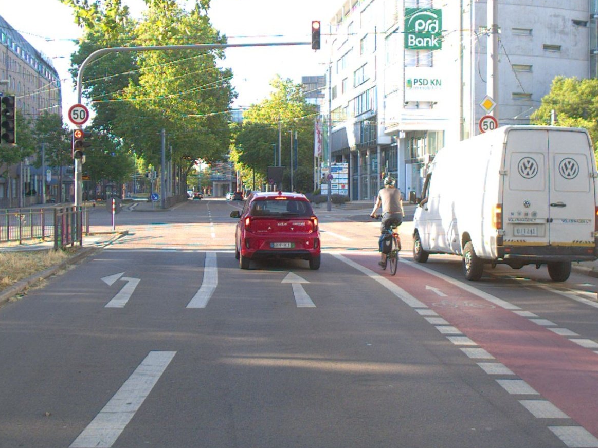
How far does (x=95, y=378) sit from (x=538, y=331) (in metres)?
5.03

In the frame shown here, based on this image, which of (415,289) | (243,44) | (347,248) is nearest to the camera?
(415,289)

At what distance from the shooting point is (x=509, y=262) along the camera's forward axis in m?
15.2

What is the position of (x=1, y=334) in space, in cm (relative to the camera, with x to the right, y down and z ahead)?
(-317, 112, 897)

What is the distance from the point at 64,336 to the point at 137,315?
1535 mm

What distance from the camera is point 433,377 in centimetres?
694

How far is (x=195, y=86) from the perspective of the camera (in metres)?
75.3

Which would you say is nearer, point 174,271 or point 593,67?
point 174,271

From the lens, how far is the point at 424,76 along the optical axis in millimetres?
77423

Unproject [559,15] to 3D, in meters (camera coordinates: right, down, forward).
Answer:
(24.03, -18.34, 75.33)

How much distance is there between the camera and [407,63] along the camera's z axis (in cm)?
7766

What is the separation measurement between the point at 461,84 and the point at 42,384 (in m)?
71.8

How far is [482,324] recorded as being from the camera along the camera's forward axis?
979 cm

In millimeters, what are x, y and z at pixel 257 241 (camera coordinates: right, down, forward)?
(-798, 323, 16160)

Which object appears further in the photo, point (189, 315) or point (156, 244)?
point (156, 244)

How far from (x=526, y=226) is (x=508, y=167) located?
971mm

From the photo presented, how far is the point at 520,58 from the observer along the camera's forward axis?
74.2m

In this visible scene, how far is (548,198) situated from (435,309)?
3.88 meters

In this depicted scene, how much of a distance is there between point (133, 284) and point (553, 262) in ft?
24.8

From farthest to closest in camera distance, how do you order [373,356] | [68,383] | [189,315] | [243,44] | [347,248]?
[243,44], [347,248], [189,315], [373,356], [68,383]

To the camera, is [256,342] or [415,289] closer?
[256,342]

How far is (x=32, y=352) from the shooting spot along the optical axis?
787cm

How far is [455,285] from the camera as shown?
14.1 metres
